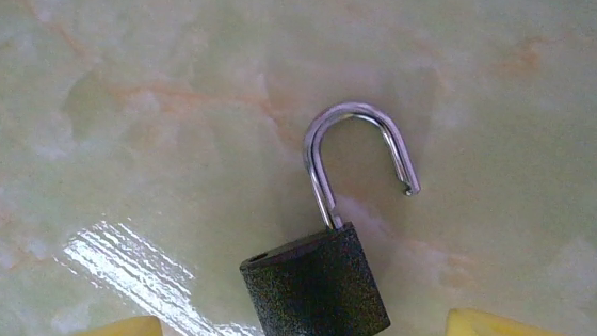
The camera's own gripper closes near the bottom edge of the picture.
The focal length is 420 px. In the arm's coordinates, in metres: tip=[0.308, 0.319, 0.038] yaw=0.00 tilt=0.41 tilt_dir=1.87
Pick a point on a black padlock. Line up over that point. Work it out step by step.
Black padlock: pixel (315, 291)
Going straight down, the gripper lands at: (309, 314)
Error right in the picture ≈ 0.001 m
Error up in the picture ≈ 0.006 m
Picture right, in the arm's axes = (cos(yaw), sin(yaw)) = (cos(0.00), sin(0.00)) = (1.000, 0.000)
Picture up, in the arm's axes = (-sin(yaw), cos(yaw)) = (0.000, 1.000)
Move = error right × picture right + error up × picture up = 0.001 × (1.000, 0.000) + 0.006 × (0.000, 1.000) = (0.001, 0.006) m
Target = tip + move = (0.308, 0.319) + (0.001, 0.006) = (0.309, 0.325) m
Distance to move = √(0.001² + 0.006²) = 0.006 m
Lined up to begin with (within 0.02 m)? 0.006 < 0.02, so yes
